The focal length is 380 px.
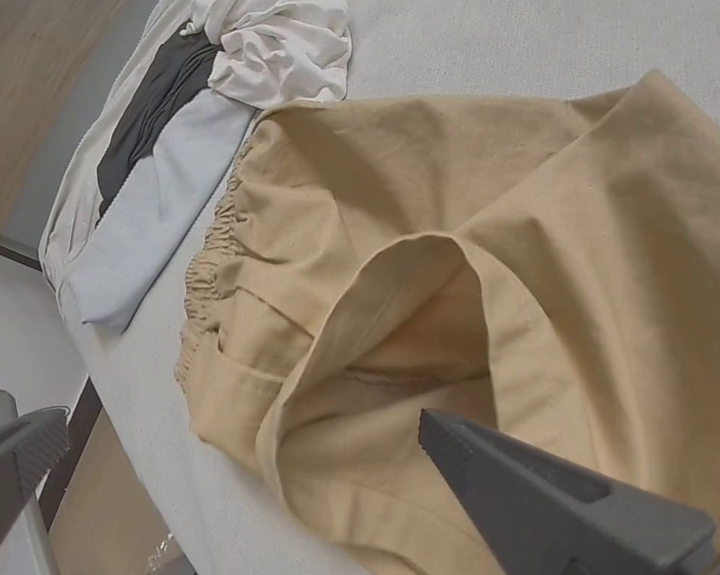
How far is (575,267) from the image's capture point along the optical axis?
0.448ft

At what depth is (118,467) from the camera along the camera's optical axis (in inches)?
36.84

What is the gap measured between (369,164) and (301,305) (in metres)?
0.084

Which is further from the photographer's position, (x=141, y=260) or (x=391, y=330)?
(x=141, y=260)

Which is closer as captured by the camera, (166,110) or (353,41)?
(353,41)

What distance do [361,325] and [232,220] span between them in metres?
0.136

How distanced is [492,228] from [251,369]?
11.5cm

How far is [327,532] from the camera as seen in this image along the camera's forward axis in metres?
0.153

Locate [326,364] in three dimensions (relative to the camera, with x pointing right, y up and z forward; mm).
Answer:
(-11, -26, 128)

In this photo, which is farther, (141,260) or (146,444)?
(141,260)

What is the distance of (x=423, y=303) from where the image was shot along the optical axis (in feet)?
0.474

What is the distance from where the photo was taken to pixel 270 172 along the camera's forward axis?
0.721 ft

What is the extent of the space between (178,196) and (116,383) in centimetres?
21.1

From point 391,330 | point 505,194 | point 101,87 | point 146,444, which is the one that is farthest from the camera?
point 101,87

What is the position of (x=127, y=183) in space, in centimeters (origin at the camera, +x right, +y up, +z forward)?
(-28.6, 12.7, 39.7)

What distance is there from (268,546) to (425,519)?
0.106m

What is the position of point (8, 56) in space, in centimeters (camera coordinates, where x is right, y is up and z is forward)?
(-71.4, 48.0, 46.5)

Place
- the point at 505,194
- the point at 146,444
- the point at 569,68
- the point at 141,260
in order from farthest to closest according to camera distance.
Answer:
the point at 141,260 → the point at 146,444 → the point at 569,68 → the point at 505,194

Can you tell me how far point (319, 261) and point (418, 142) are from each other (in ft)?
0.255

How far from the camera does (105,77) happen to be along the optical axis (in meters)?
0.681

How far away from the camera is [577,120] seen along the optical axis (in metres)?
0.165

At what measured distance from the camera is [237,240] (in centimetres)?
21.8

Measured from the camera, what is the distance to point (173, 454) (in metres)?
0.268
